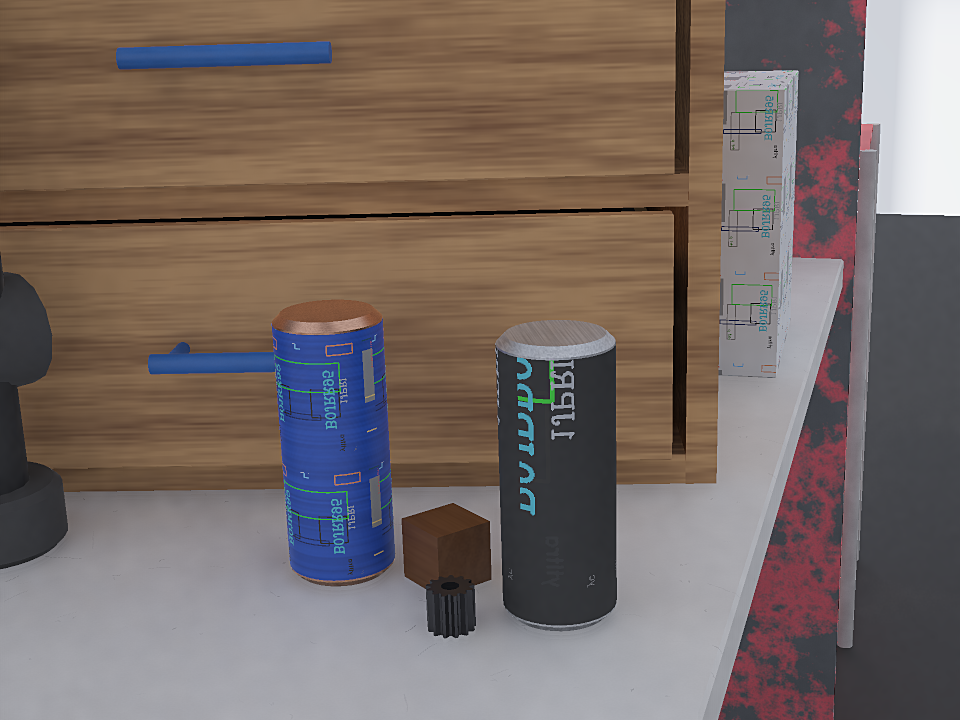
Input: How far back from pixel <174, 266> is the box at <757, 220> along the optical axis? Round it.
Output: 20 centimetres
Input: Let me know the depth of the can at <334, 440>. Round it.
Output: 64 centimetres
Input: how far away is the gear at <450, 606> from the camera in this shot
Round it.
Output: 61 centimetres
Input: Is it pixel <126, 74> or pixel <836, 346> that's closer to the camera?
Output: Pixel <126, 74>
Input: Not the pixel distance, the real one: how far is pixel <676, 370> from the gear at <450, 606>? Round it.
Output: 27 centimetres
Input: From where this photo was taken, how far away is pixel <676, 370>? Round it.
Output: 82 centimetres
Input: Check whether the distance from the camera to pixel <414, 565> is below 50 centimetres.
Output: Nope
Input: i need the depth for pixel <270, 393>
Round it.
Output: 76 centimetres
